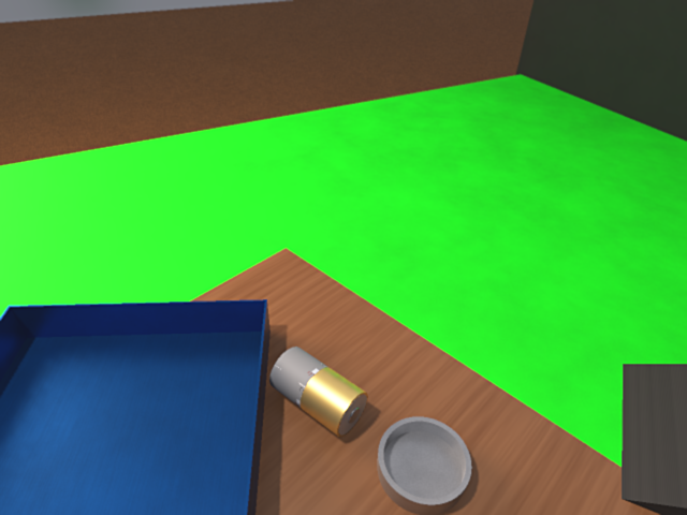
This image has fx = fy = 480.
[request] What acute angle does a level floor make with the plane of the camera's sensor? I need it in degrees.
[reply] 52
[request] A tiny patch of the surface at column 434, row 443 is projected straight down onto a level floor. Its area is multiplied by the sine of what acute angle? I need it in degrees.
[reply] 90
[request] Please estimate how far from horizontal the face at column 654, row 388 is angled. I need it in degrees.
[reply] 28
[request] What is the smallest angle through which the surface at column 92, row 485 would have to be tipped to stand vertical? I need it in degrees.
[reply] 90
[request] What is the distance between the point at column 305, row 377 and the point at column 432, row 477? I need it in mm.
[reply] 100
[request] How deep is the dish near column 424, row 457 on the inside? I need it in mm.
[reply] 11
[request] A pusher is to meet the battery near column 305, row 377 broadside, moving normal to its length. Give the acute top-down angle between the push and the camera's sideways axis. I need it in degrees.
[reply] 52
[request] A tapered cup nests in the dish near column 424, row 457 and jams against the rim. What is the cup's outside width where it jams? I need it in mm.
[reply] 50
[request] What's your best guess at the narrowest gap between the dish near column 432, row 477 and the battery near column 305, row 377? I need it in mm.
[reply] 22
